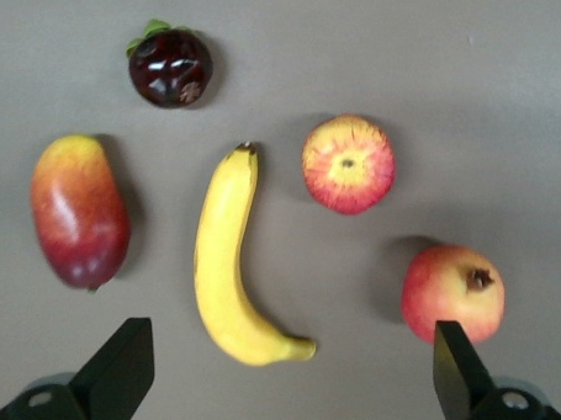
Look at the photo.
Which is nearer to bumping into the top border of the picture: the banana at (238, 329) or the apple at (348, 153)?
the apple

If you slide a card upward over the picture from the bottom, which of the apple at (348, 153) or the dark round fruit at (169, 67) disappears sooner?
the apple

With pixel rows counted downward from the top edge, which has the smaller row number, the banana at (238, 329) or the dark round fruit at (169, 67)?
the dark round fruit

Is the banana at (238, 329)'s pixel column index in the image lower than the apple at (348, 153)'s?
yes

